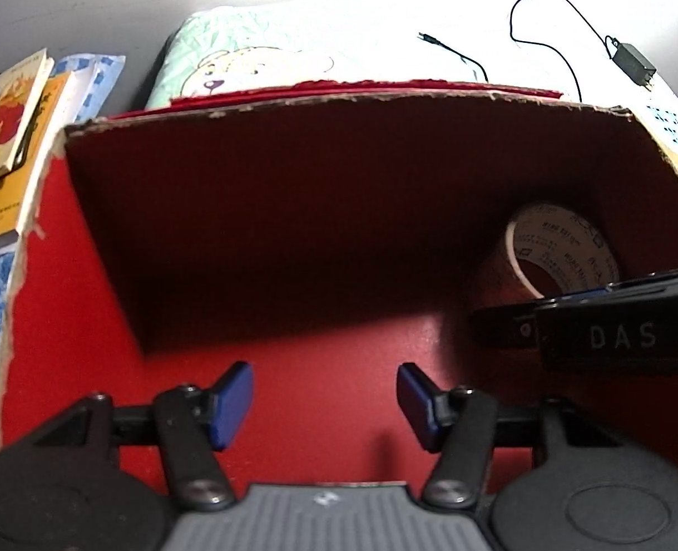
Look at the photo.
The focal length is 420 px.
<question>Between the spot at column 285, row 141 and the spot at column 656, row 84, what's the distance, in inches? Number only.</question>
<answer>26.4</answer>
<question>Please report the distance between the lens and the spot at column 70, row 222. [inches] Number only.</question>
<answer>5.7</answer>
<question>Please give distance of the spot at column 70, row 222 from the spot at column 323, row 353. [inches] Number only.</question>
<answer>5.9</answer>
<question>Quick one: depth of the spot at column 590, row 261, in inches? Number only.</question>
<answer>9.1</answer>
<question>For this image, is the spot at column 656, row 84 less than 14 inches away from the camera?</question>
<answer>no</answer>
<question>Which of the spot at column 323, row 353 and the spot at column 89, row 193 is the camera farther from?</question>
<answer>spot at column 323, row 353</answer>
